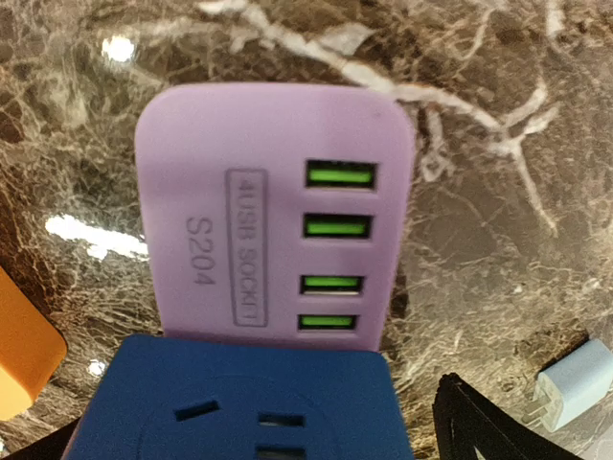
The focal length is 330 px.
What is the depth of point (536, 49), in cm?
7.3
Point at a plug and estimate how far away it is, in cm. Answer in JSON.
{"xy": [273, 186], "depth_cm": 5.5}
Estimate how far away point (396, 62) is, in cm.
7.5
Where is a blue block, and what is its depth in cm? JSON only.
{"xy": [184, 400], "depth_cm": 5.3}
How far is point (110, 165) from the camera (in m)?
0.080
